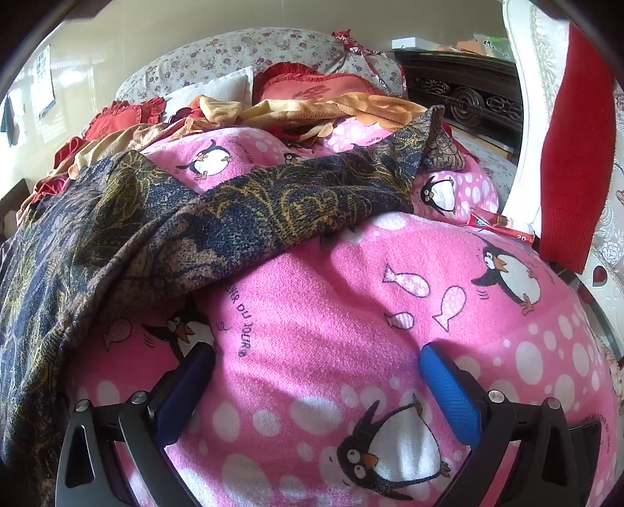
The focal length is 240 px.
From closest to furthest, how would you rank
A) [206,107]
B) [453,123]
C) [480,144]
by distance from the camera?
1. [206,107]
2. [480,144]
3. [453,123]

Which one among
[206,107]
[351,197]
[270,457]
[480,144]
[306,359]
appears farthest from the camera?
[480,144]

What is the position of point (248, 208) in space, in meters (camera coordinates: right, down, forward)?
(-0.029, -0.030, 0.101)

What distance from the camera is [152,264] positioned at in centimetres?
8.5

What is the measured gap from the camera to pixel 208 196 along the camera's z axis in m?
0.10

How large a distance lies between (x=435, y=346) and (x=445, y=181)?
0.768ft

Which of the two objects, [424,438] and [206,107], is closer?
[424,438]

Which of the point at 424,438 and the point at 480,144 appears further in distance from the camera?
the point at 480,144

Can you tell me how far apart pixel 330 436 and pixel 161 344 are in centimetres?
9.0

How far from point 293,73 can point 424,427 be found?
87.4 centimetres

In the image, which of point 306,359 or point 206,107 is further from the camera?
point 206,107

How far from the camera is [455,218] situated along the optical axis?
0.809 feet

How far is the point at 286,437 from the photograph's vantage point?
2.68 inches

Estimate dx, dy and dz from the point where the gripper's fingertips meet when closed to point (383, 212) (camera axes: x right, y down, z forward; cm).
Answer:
(4.0, -7.4, 0.4)

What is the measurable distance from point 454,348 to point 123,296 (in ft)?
0.49

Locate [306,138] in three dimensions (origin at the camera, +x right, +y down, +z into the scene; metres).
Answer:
(-0.012, -0.211, 0.323)

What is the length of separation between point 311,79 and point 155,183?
0.70m

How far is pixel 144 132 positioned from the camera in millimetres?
247

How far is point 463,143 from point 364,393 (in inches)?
24.94

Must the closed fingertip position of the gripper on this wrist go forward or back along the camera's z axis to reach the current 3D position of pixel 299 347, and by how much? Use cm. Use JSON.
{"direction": "back", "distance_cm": 4.4}

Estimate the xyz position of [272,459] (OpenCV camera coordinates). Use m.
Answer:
(-0.014, 0.061, 0.063)

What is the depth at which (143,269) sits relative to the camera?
3.26 inches

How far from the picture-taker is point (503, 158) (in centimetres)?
41.5

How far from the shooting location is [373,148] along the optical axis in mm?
230

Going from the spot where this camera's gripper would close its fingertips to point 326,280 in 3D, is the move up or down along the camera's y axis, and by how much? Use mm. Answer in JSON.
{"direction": "up", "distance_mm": 35}

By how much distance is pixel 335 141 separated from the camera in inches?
12.31

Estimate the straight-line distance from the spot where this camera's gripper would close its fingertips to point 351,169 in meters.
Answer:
0.14
